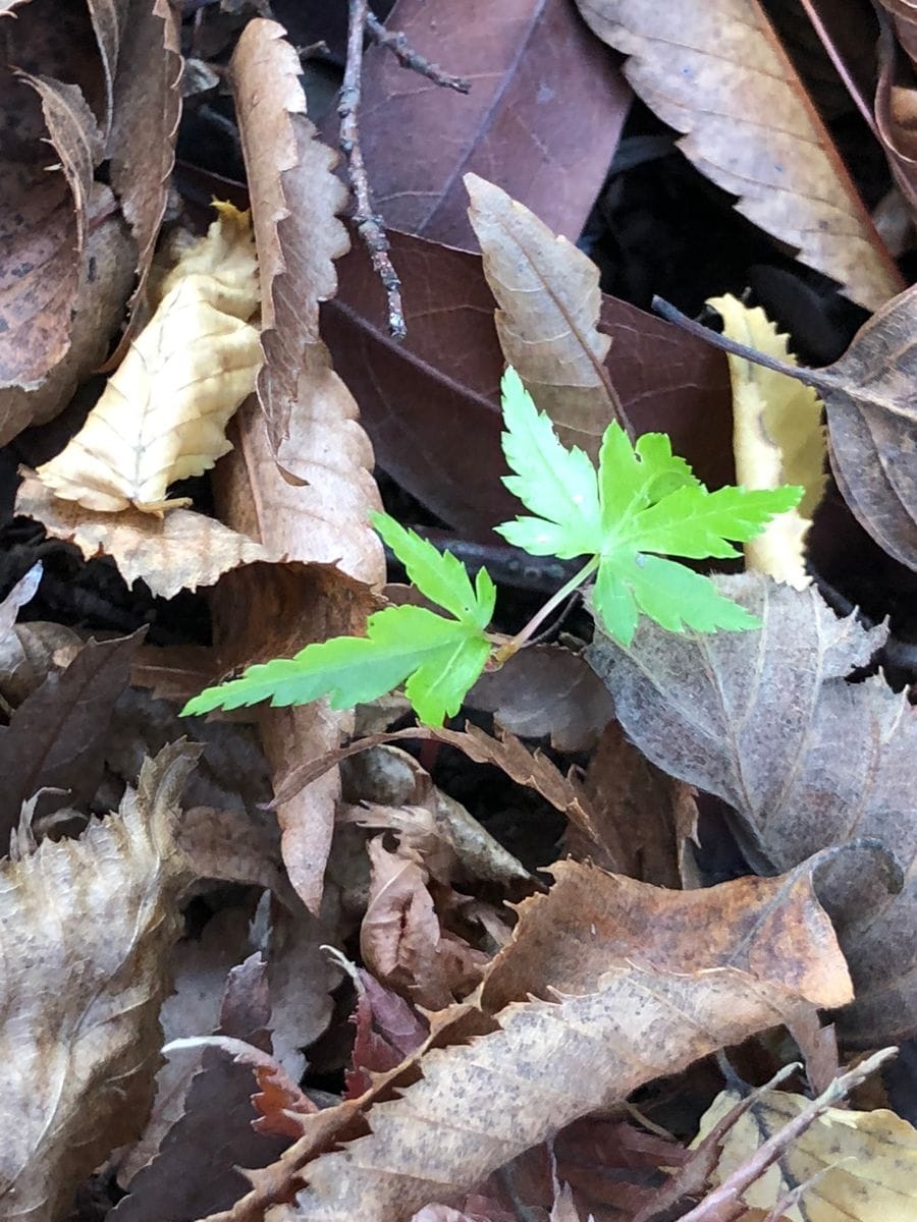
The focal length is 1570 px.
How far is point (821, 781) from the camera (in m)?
0.186
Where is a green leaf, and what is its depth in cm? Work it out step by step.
Location: (368, 666)
Endpoints: (182, 710), (488, 647)
Size in pixels = √((488 − 182)² + (710 − 647)²) = 312 px
Actual size ≈ 3.4 cm
Depth = focal length × actual size ÷ size in pixels = 1570 × 3.4 ÷ 312 = 17.1 cm
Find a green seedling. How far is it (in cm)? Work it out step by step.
Location: (558, 525)
Endpoints: (187, 711), (799, 491)
Size in pixels = √((799 − 187)² + (711 − 491)²) = 650 px
Actual size ≈ 7.2 cm
Depth = focal length × actual size ÷ size in pixels = 1570 × 7.2 ÷ 650 = 17.4 cm
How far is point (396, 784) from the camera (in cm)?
19.5
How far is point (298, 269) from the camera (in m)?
0.190
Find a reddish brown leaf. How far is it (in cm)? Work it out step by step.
Location: (288, 231)
Endpoints: (270, 22), (311, 481)
Size in pixels = √((311 − 270)² + (481 − 22)²) = 461 px
Actual size ≈ 5.6 cm
Depth = focal length × actual size ÷ size in pixels = 1570 × 5.6 ÷ 461 = 19.1 cm
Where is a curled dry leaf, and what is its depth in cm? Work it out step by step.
Location: (306, 430)
Endpoints: (275, 26), (318, 906)
Size in pixels = √((318 − 275)² + (906 − 26)²) = 881 px
Actual size ≈ 10.7 cm
Depth = focal length × actual size ÷ size in pixels = 1570 × 10.7 ÷ 881 = 19.1 cm
